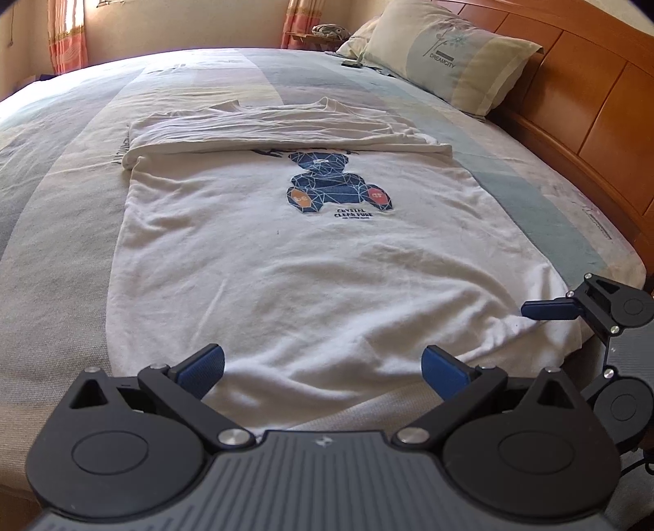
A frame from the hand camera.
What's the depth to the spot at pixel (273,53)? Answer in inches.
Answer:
approximately 41.4 inches
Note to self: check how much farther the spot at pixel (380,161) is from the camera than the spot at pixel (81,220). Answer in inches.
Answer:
approximately 5.7 inches
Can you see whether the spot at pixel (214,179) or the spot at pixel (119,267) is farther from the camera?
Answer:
the spot at pixel (214,179)
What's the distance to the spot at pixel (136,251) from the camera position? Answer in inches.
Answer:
approximately 7.5 inches
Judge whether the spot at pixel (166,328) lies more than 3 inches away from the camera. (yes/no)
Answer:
yes
